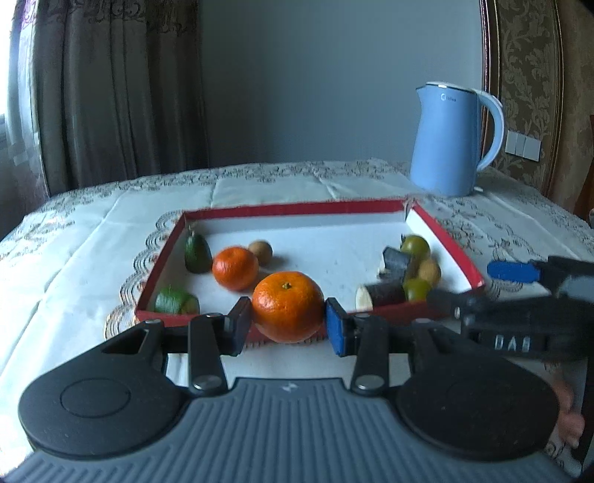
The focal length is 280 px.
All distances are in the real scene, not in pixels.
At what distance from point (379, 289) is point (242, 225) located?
0.679 ft

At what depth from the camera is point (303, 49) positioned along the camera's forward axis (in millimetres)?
1019

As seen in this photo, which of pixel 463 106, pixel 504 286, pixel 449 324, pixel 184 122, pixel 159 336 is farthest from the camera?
pixel 184 122

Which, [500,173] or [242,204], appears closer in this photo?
[242,204]

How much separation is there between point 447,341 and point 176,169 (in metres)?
1.289

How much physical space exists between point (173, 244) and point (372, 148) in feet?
3.610

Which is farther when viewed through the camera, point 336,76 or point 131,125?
point 336,76

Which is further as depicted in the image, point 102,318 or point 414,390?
point 102,318

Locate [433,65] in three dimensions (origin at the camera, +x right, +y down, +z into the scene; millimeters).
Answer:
(619, -739, 916)

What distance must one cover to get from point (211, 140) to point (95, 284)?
3.806ft

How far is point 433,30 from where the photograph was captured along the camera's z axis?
83.0 centimetres

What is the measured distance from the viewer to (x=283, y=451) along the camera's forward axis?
0.040 metres

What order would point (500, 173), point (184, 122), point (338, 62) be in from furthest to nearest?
point (184, 122) > point (338, 62) > point (500, 173)

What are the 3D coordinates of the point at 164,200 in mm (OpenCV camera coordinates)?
(-230, -65, 466)

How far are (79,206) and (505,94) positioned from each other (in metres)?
1.358

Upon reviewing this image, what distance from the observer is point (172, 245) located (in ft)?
0.964

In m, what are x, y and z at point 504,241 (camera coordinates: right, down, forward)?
(0.341, 0.008, 0.344)

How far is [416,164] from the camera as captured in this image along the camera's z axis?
1.780 ft

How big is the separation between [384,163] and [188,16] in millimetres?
1160

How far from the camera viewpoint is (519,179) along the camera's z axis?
81.4cm

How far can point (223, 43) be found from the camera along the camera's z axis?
3.411 feet

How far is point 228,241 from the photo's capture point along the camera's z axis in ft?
1.121

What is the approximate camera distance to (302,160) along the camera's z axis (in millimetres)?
1256
